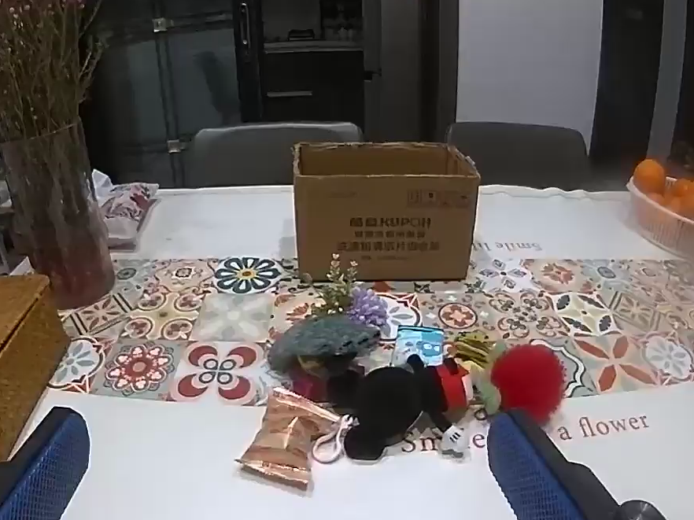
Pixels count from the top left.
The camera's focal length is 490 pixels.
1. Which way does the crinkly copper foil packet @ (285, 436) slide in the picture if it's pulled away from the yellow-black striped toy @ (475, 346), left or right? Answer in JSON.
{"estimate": "left"}
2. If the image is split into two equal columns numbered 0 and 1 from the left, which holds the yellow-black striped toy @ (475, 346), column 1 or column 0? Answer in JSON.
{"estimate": "column 1"}
